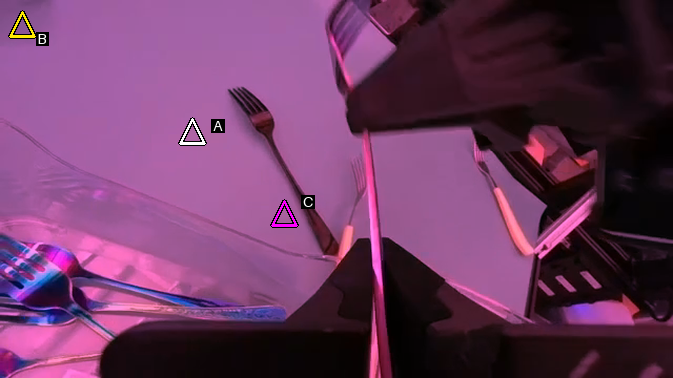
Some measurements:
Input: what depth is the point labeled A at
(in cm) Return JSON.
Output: {"answer_cm": 32.5}
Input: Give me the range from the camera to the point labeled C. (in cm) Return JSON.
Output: {"answer_cm": 33.9}
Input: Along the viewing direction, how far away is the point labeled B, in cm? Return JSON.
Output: {"answer_cm": 28.7}
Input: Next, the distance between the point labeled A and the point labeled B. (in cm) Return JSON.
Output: {"answer_cm": 15.9}
